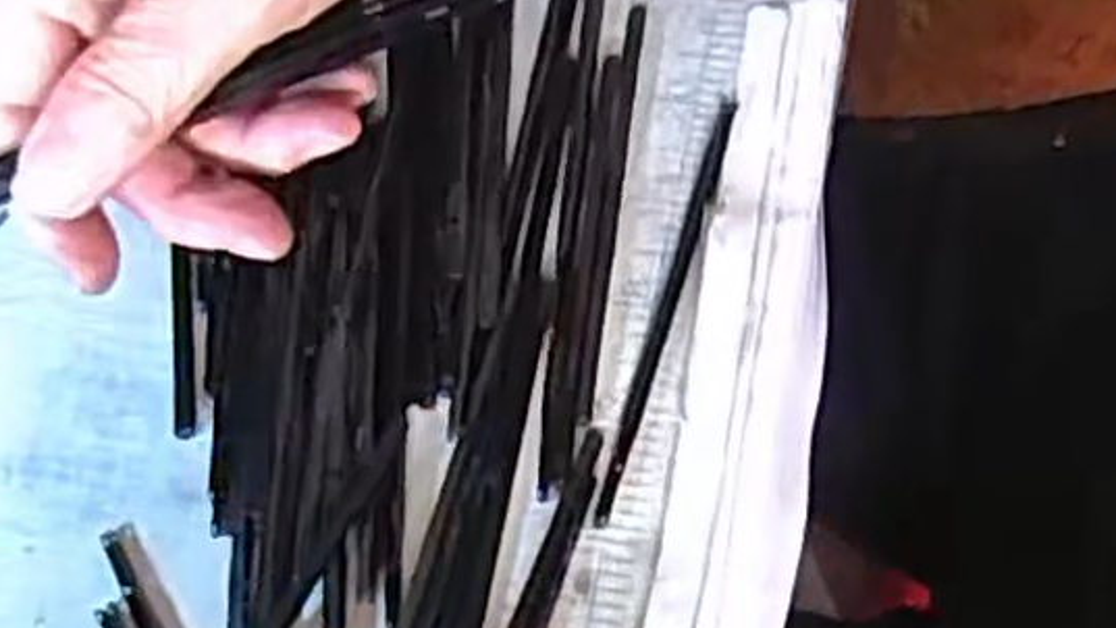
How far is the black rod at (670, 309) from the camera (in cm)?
30.6
